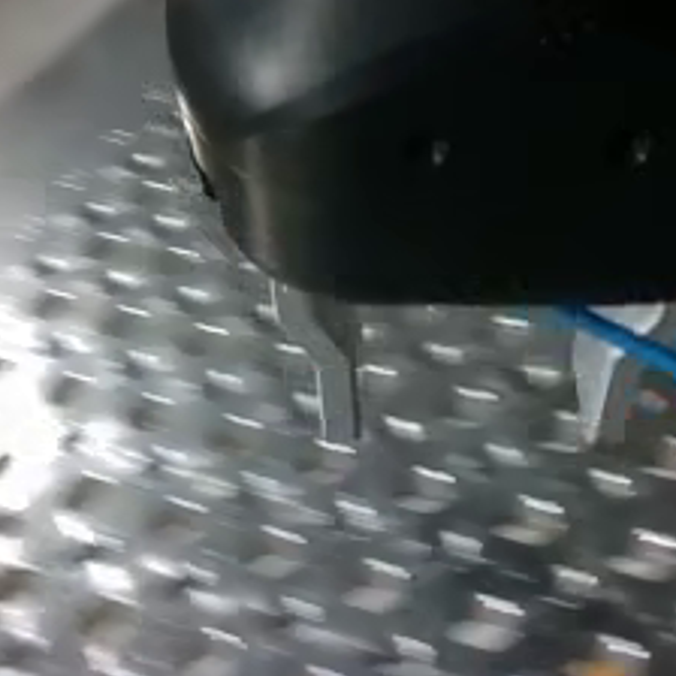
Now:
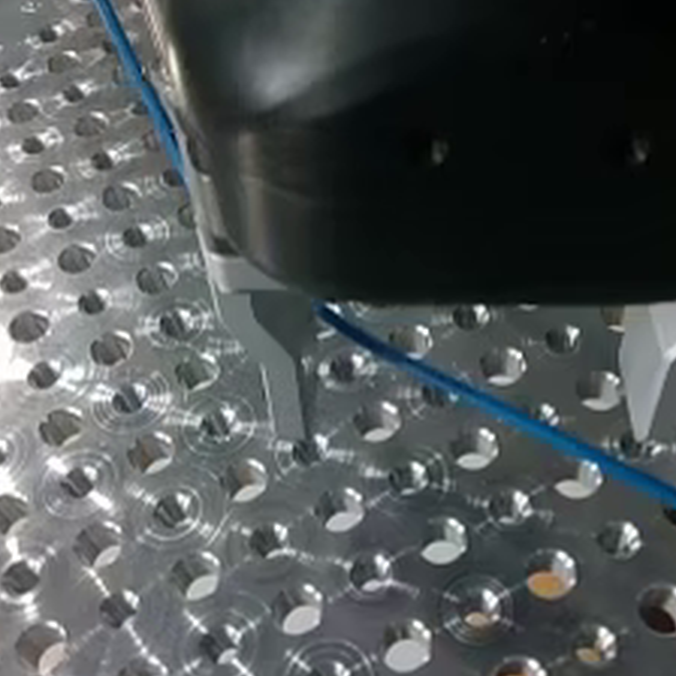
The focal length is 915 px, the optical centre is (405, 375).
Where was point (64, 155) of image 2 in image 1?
[182, 237]
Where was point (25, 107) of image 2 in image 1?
[143, 190]
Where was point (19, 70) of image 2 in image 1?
[138, 155]
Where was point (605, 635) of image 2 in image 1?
out of view
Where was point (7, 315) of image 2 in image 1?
[119, 401]
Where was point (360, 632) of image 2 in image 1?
out of view
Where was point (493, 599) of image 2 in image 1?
out of view
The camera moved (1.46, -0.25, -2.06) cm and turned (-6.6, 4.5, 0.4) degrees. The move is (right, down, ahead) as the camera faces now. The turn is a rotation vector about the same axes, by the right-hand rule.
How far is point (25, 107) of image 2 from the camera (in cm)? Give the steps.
In image 1: (143, 190)
Lens distortion: small
Without the rotation = (143, 190) rotated by (6.6, -4.5, -0.4) degrees = (52, 73)
Disparity in y = 73 - 107 = -34 px
Pixels from centre = 73 - 375 = -302 px
Depth = (focal length * move down - pixels from centre * move ahead) / disparity = (915 * (-0.25) - (-302) * (-2.06)) / (-34) = (-228.75 - 622.12) / (-34) = -850.87 / (-34) = 25.0 cm
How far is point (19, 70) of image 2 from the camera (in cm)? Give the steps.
In image 1: (138, 155)
Lens distortion: small
Without the rotation = (138, 155) rotated by (6.6, -4.5, -0.4) degrees = (45, 34)
Disparity in y = 34 - 70 = -36 px
Pixels from centre = 34 - 375 = -341 px
Depth = (focal length * move down - pixels from centre * move ahead) / disparity = (915 * (-0.25) - (-341) * (-2.06)) / (-36) = (-228.75 - 702.46) / (-36) = -931.21 / (-36) = 25.9 cm
